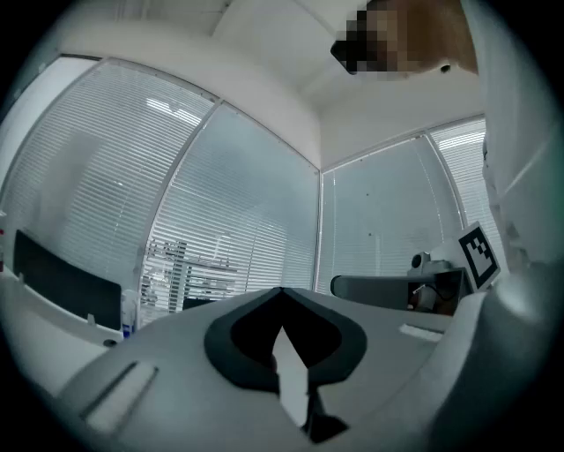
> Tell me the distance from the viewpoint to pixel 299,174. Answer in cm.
Around 120.0 cm.
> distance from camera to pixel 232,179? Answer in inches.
30.4 in or so.
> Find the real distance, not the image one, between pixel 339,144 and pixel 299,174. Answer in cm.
My estimate is 72.4 cm.
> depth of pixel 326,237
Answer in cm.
Approximately 120.7 cm.
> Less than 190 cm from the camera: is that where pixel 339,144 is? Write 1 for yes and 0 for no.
1
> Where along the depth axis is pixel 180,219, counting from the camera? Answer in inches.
Its depth is about 22.2 in.
